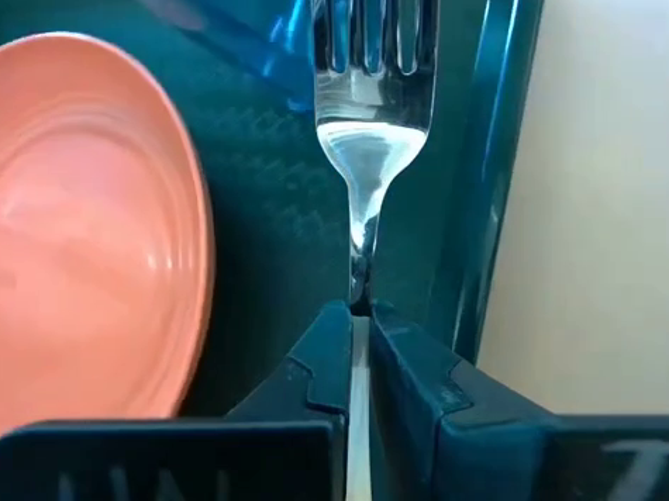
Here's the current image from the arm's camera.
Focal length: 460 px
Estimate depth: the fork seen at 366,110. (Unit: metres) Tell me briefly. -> It's about 0.107 m away.
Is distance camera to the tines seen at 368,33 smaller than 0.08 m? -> No.
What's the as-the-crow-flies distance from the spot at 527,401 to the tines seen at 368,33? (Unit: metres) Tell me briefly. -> Estimated: 0.084 m.
